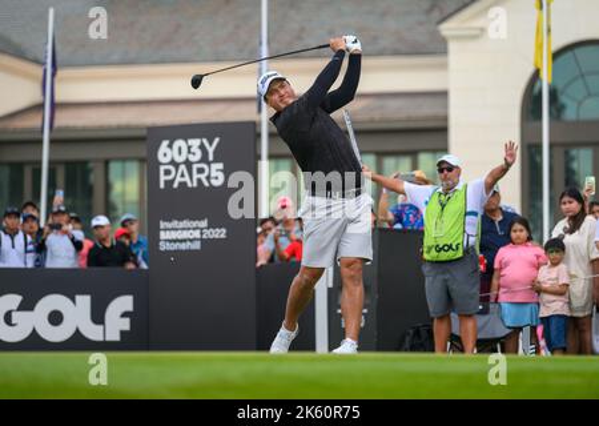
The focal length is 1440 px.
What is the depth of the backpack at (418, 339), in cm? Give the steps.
Opposite edges: (401, 340), (433, 340)
Physical size ≈ 31.1 cm
Apparent size = 433 - 401 = 32 px
Depth = focal length * physical size / apparent size = 1440 * 31.1 / 32 = 1399.5 cm
